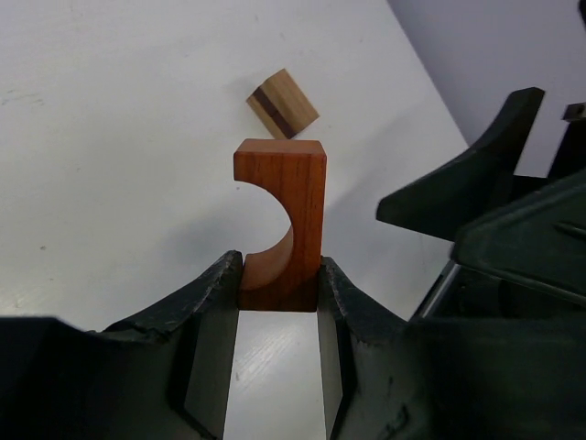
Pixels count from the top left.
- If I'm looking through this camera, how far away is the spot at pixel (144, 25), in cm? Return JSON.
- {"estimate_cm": 33.3}
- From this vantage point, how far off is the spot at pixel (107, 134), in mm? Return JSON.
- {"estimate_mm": 291}
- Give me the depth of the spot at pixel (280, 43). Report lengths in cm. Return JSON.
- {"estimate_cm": 42.9}
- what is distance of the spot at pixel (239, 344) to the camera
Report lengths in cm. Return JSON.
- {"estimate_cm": 31.2}
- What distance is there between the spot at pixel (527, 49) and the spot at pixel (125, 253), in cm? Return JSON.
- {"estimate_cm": 61.7}
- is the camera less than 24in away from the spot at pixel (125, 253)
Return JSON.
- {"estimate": true}
